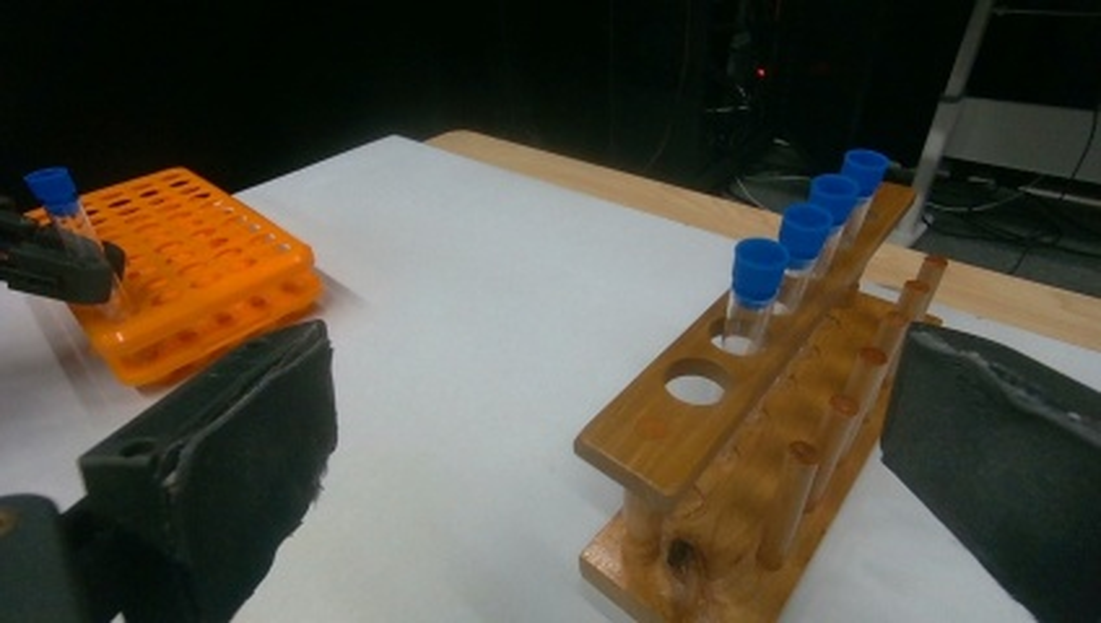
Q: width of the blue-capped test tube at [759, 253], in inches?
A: 0.5 in
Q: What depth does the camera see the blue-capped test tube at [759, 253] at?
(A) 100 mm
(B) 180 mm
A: B
